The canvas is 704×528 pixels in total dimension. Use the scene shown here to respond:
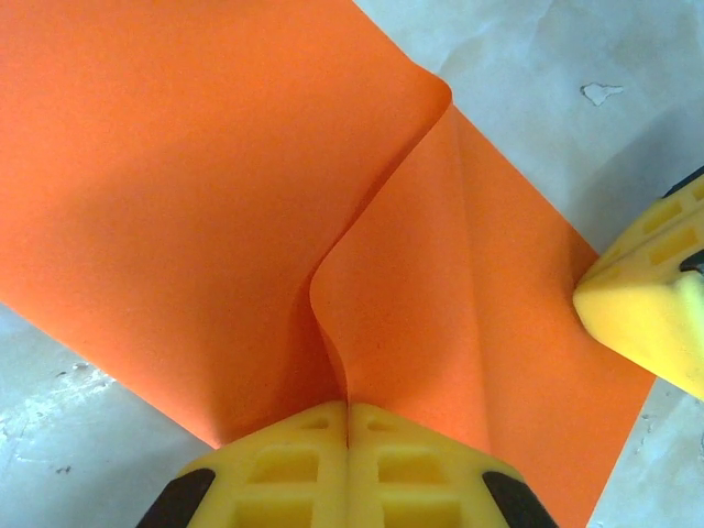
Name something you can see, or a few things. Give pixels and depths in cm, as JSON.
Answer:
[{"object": "thin orange square paper sheet", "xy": [199, 198], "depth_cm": 8.9}]

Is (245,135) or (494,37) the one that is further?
(494,37)

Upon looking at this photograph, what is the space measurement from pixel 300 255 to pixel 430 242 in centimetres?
3.1

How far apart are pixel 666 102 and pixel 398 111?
0.10m

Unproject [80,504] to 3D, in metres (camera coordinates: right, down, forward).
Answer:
(-0.049, 0.044, 0.080)

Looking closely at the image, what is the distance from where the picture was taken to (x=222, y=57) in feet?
0.30

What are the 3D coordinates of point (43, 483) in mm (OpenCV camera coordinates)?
(-55, 39, 78)

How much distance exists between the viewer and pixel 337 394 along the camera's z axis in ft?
0.31

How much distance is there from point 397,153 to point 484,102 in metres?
0.03

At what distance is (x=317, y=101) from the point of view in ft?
0.33

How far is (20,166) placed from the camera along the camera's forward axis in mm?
79

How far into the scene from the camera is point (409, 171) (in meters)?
0.10

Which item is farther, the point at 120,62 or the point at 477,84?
the point at 477,84

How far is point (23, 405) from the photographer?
78 millimetres

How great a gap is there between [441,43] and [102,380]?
11.1 cm

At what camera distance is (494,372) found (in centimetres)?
10.9

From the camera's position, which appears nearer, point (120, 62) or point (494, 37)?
point (120, 62)

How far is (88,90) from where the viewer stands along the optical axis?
0.08 metres
